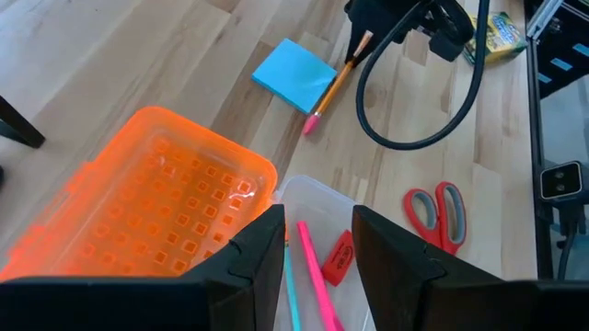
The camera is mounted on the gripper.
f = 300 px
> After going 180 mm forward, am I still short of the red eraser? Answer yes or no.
no
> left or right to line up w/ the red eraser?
right
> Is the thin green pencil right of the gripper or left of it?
left
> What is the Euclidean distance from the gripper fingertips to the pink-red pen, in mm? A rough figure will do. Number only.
175
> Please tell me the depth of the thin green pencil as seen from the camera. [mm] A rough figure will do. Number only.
260
